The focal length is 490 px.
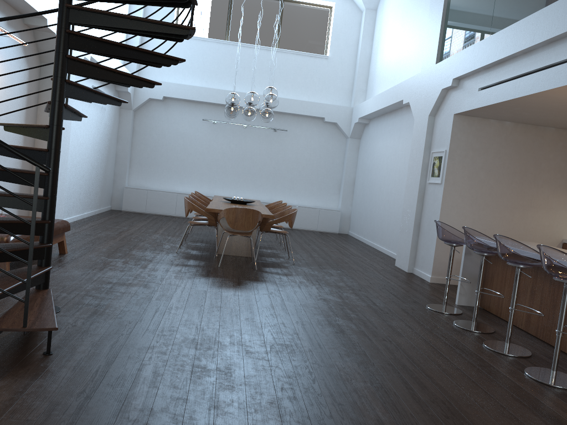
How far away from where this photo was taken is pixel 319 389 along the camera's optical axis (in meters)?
3.08

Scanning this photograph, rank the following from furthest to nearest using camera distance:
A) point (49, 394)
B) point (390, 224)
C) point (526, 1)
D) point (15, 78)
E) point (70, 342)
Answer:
point (390, 224)
point (15, 78)
point (526, 1)
point (70, 342)
point (49, 394)

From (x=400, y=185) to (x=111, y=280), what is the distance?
244 inches

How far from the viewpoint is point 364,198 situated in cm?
1206

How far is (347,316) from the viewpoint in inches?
192

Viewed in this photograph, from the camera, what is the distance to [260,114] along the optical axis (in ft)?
27.1

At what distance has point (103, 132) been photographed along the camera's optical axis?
10.9 m

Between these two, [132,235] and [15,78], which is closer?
[15,78]

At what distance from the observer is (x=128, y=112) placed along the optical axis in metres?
12.3

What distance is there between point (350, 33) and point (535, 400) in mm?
11462

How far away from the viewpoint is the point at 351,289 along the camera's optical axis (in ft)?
20.3

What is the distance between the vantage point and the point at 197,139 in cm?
1284

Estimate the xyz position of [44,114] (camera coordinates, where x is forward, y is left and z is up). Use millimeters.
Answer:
(7190, 3499, 1439)

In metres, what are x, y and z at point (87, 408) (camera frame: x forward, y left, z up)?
(2.52, 1.00, -1.01)

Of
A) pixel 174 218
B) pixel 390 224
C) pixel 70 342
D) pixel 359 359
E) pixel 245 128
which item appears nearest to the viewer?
pixel 70 342

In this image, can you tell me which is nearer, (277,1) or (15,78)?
(15,78)

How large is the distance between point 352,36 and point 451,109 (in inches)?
262

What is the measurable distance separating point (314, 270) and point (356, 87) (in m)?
7.20

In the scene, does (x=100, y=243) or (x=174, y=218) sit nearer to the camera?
(x=100, y=243)

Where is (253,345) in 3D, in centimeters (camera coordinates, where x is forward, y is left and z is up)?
(373, 23, -101)

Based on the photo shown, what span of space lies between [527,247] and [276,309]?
2.33 m

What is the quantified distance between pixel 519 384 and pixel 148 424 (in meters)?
2.65

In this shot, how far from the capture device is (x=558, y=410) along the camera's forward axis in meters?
3.18
